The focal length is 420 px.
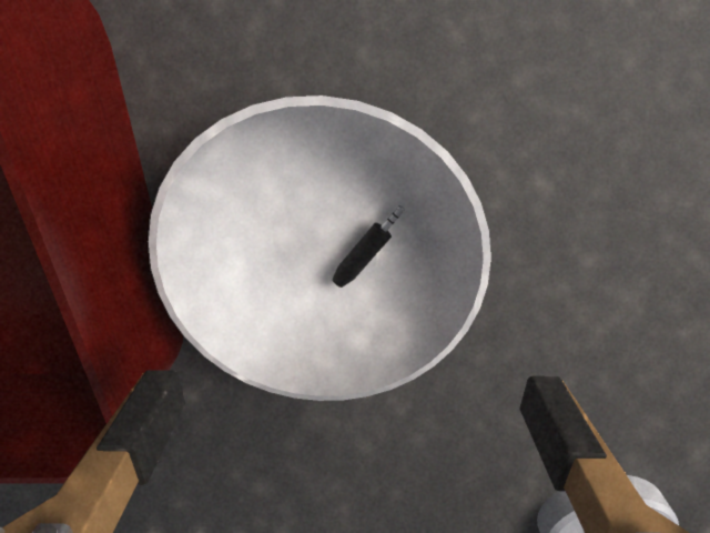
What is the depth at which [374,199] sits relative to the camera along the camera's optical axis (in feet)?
0.648

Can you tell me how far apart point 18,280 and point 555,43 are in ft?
0.921

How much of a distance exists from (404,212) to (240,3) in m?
0.109

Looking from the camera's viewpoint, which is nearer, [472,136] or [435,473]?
[472,136]

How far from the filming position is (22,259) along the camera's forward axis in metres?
0.216

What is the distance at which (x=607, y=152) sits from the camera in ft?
0.625

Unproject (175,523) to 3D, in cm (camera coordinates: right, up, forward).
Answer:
(-13.8, -19.8, 32.4)

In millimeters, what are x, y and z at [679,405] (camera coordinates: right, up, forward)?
(202, -87, 262)

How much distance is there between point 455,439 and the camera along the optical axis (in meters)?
0.278

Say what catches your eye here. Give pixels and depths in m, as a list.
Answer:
- plug (365, 250): 0.195 m
- bowl (290, 233): 0.206 m

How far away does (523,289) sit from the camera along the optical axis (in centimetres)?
22.4

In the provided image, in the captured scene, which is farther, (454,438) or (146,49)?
(454,438)

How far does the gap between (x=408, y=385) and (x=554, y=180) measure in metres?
0.141

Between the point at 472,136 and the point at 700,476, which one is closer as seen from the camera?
the point at 472,136

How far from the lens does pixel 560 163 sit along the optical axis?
19.3cm

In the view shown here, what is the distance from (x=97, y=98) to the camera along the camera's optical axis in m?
0.163

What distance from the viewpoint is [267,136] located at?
0.169 meters

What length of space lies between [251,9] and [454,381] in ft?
0.713
